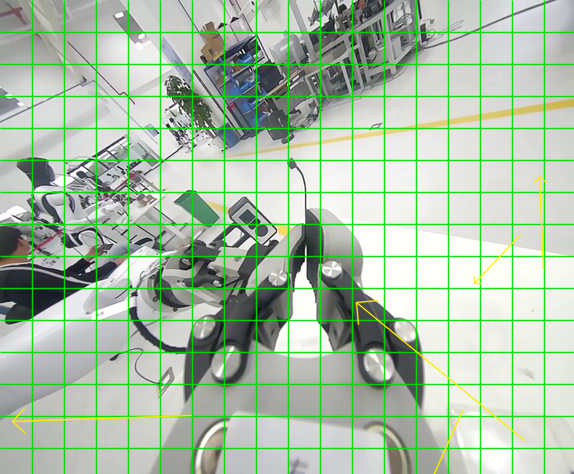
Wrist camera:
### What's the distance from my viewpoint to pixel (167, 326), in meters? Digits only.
1.66

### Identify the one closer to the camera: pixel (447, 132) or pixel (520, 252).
pixel (520, 252)

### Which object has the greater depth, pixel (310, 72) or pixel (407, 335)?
pixel (310, 72)

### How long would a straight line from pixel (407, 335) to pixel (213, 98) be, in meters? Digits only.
5.47

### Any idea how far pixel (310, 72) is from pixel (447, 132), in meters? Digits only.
2.74

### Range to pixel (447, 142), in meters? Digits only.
1.59

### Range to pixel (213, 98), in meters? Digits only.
4.37

